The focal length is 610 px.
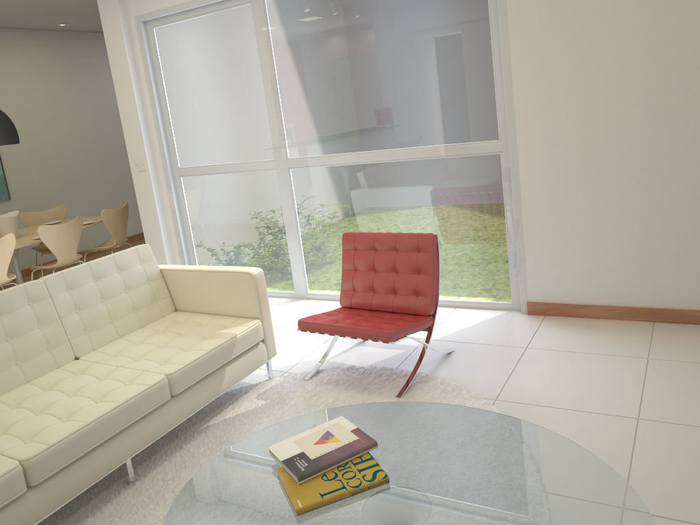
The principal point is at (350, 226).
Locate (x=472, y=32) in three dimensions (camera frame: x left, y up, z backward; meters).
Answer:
(-0.85, 1.35, -4.21)

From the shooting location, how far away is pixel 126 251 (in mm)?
3904

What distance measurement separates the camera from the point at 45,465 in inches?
97.6

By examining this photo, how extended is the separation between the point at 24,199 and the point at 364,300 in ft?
19.7

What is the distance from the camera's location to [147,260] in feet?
13.2

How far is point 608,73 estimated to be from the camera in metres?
3.80

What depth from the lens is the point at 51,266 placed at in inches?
237

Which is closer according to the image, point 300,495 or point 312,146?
point 300,495

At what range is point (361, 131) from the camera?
4807 millimetres

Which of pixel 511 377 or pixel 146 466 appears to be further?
pixel 511 377

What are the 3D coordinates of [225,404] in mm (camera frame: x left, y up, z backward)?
(742, -1061, -3617)

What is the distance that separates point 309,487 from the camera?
2.01m

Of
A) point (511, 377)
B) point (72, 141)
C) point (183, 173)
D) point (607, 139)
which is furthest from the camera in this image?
point (72, 141)

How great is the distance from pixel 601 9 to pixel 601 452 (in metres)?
2.60

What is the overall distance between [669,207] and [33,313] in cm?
382

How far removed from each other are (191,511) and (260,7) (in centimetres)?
405

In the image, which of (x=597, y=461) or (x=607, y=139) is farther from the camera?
(x=607, y=139)

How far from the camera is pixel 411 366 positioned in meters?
3.82

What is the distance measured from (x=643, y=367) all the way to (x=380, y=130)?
2.48 metres

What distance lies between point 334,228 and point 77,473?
2.93 meters

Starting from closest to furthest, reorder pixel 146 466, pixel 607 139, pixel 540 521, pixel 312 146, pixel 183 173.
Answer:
pixel 540 521 → pixel 146 466 → pixel 607 139 → pixel 312 146 → pixel 183 173

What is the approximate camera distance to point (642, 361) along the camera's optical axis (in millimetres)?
3483

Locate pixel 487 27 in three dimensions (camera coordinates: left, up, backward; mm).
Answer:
(-945, 1370, -4152)
